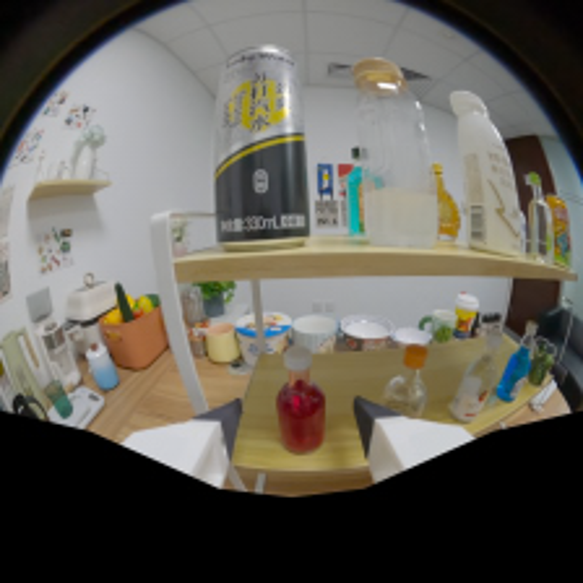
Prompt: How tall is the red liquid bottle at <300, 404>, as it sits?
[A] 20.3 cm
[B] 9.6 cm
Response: B

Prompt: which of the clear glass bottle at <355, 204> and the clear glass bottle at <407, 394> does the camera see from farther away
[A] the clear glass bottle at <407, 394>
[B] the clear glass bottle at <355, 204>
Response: B

